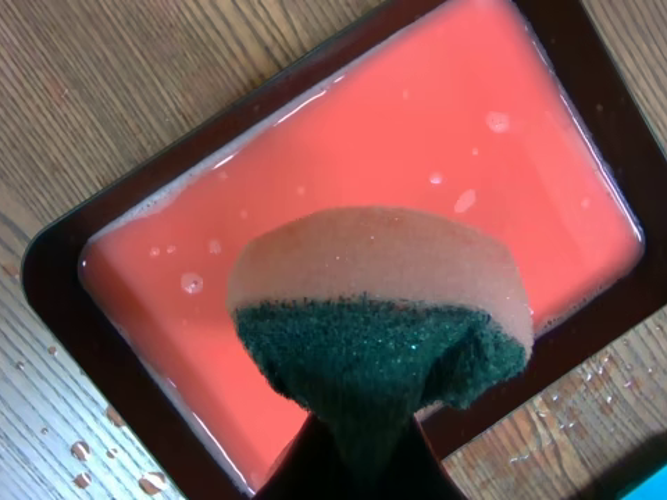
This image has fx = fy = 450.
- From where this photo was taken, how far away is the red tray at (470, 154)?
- Roughly 23 cm from the viewpoint.
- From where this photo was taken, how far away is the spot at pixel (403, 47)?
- Roughly 22 cm from the viewpoint.
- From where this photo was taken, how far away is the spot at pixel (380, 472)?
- Roughly 7 cm from the viewpoint.
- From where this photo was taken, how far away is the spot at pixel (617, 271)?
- Roughly 24 cm from the viewpoint.
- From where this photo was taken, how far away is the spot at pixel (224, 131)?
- Roughly 21 cm from the viewpoint.
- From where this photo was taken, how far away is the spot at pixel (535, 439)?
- Roughly 25 cm from the viewpoint.
